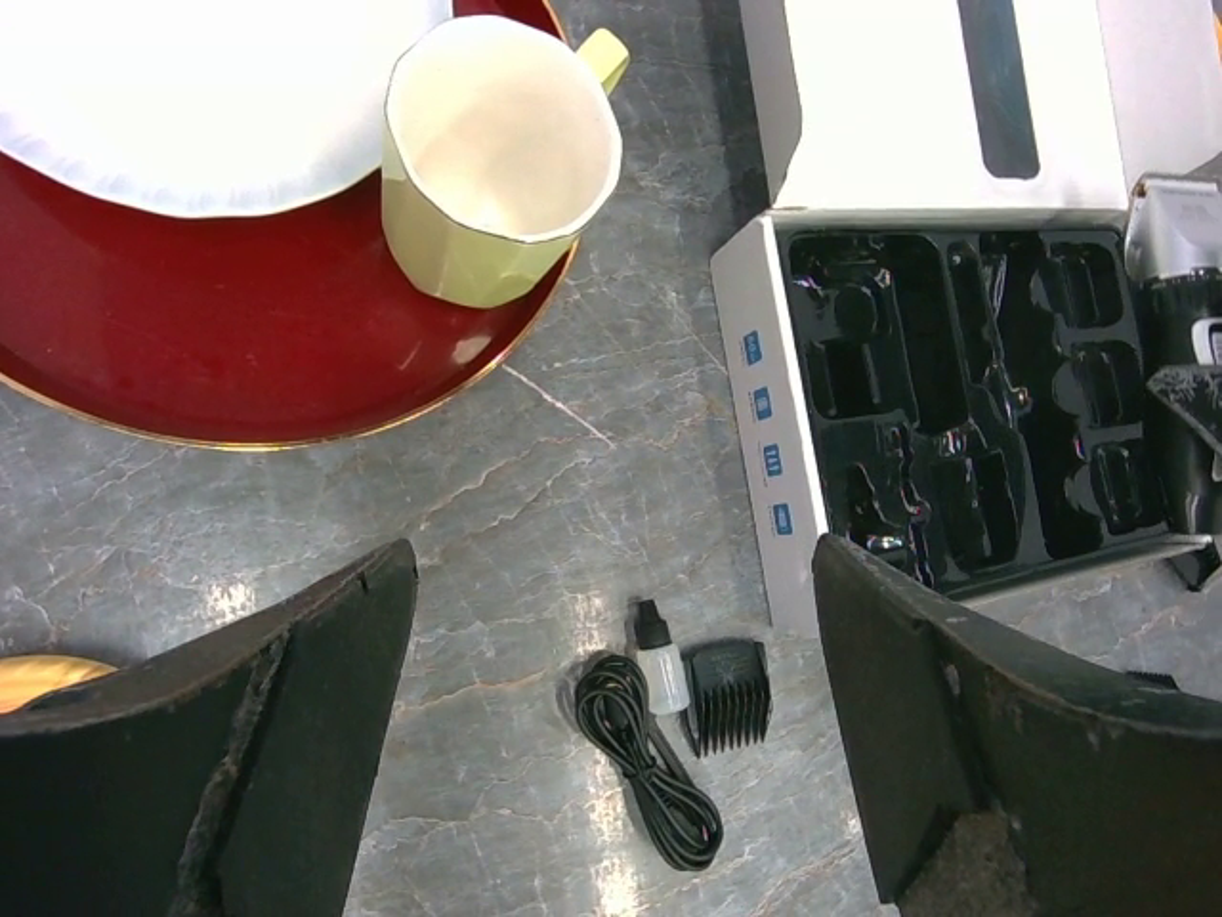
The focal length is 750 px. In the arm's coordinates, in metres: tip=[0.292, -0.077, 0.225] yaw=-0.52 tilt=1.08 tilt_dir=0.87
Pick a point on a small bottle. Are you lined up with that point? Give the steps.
Small bottle: pixel (659, 660)
Spot straight below the gripper: (469, 576)
Error right in the image ≈ 0.090 m
Error up in the image ≈ -0.040 m
Image right, in the arm's axes = (cos(yaw), sin(yaw)) = (cos(-0.52), sin(-0.52)) = (0.868, -0.497)
Image up, in the arm's axes = (-sin(yaw), cos(yaw)) = (0.497, 0.868)
Move = error right × image right + error up × image up = 0.090 × (0.868, -0.497) + (-0.040) × (0.497, 0.868) = (0.058, -0.079) m
New position = tip + move = (0.292, -0.077) + (0.058, -0.079) = (0.350, -0.156) m
Length of the move = √(0.058² + (-0.079)²) = 0.098 m
Lined up (within 0.02 m)? 0.098 ≥ 0.02, so no
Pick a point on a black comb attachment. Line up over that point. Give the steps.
Black comb attachment: pixel (728, 669)
Spot straight below the gripper: (469, 576)
Error right in the image ≈ 0.131 m
Error up in the image ≈ -0.047 m
Image right, in the arm's axes = (cos(yaw), sin(yaw)) = (cos(-0.52), sin(-0.52)) = (0.868, -0.497)
Image up, in the arm's axes = (-sin(yaw), cos(yaw)) = (0.497, 0.868)
Move = error right × image right + error up × image up = 0.131 × (0.868, -0.497) + (-0.047) × (0.497, 0.868) = (0.090, -0.106) m
New position = tip + move = (0.292, -0.077) + (0.090, -0.106) = (0.382, -0.183) m
Length of the move = √(0.090² + (-0.106)²) = 0.139 m
Lined up before the move (within 0.02 m)? 0.139 ≥ 0.02, so no
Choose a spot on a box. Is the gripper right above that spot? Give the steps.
Box: pixel (888, 142)
Spot straight below the gripper: (469, 576)
Error right in the image ≈ 0.200 m
Error up in the image ≈ 0.222 m
Image right, in the arm's axes = (cos(yaw), sin(yaw)) = (cos(-0.52), sin(-0.52)) = (0.868, -0.497)
Image up, in the arm's axes = (-sin(yaw), cos(yaw)) = (0.497, 0.868)
Move = error right × image right + error up × image up = 0.200 × (0.868, -0.497) + 0.222 × (0.497, 0.868) = (0.284, 0.093) m
New position = tip + move = (0.292, -0.077) + (0.284, 0.093) = (0.576, 0.016) m
Length of the move = √(0.284² + 0.093²) = 0.299 m
Lined up (within 0.02 m)? 0.299 ≥ 0.02, so no
